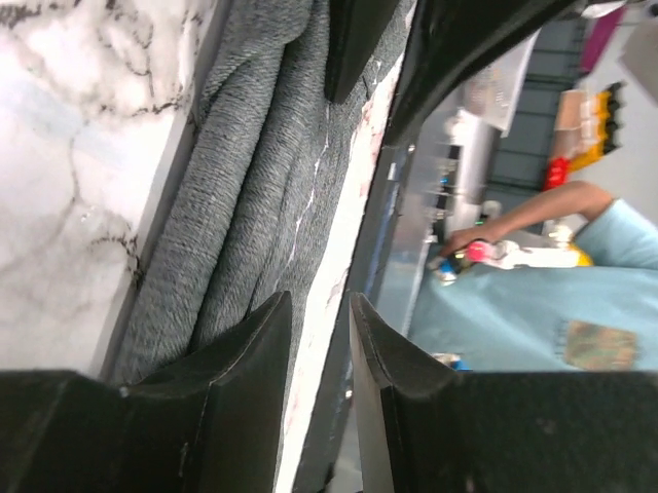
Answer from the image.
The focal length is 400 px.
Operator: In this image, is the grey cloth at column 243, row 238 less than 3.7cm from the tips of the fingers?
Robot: no
